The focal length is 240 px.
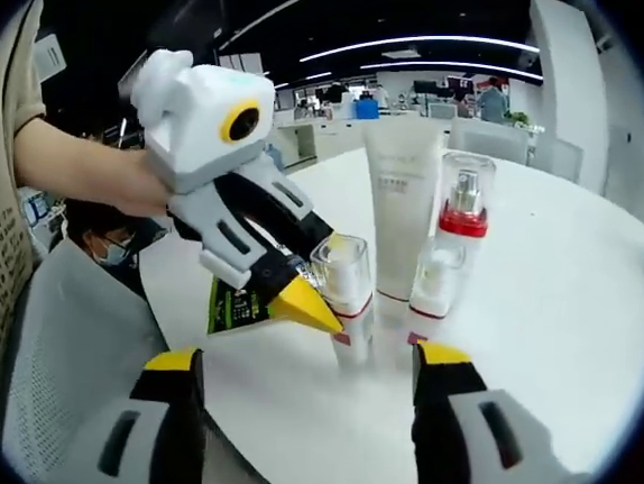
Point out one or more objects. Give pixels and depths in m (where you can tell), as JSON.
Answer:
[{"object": "small clear-capped bottle", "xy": [437, 283]}, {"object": "grey mesh chair", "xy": [74, 345]}, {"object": "seated person", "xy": [101, 239]}, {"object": "tall white tube", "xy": [403, 206], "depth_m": 0.168}, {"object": "green packet", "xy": [237, 307], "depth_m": 0.269}, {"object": "red collar", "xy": [463, 224], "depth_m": 0.136}]

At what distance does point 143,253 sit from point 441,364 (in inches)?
22.99

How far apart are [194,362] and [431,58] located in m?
6.00

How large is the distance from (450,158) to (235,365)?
0.845 ft

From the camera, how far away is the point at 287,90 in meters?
4.64

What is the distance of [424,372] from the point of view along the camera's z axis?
2.99 inches

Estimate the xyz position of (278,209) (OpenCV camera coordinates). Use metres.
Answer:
(-0.030, -0.023, 0.161)

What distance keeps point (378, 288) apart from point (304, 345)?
0.09m

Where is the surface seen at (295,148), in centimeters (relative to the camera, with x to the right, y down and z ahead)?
(-41.6, -152.3, 362.8)

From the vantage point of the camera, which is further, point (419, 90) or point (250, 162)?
point (419, 90)

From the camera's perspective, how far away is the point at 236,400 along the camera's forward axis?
16.7cm

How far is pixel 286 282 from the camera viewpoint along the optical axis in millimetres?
132

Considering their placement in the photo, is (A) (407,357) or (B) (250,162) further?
(A) (407,357)

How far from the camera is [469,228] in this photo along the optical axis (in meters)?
0.14

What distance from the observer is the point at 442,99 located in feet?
11.61

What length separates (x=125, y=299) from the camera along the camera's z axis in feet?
0.83

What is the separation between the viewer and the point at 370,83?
176.53 inches

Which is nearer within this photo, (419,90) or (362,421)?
(362,421)
